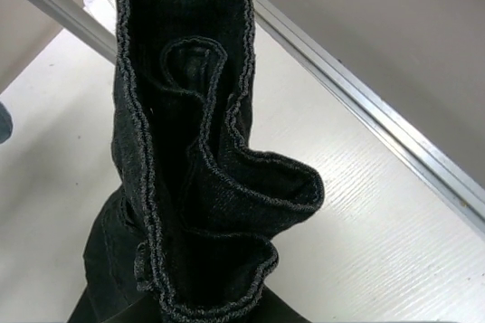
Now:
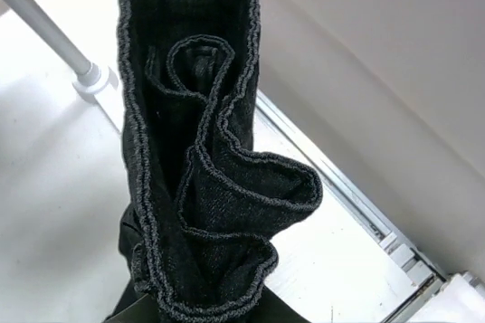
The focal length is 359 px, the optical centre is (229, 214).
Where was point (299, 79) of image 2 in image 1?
[415, 53]
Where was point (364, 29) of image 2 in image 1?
out of view
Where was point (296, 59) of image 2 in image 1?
[409, 25]
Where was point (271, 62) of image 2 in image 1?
[370, 35]
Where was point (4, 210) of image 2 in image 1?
[70, 235]
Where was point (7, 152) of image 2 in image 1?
[72, 171]
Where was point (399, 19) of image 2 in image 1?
out of view
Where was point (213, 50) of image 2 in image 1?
moved
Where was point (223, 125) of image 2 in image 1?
moved
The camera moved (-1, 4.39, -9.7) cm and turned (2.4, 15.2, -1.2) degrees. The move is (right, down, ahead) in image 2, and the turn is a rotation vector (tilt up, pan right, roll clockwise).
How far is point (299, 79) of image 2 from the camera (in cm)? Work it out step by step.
Same point in image 1: (415, 53)
Lens distortion: small
Without the rotation = (415, 53) rotated by (-2.4, -15.2, 1.2) degrees = (307, 87)
Parallax in x = 307 − 299 = 8 px, too small to triangulate
Depth by eye ≈ 44.1 cm
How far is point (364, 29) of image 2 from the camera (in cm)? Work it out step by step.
Same point in image 1: out of view, so can't triangulate
Depth by eye ≈ 30.1 cm
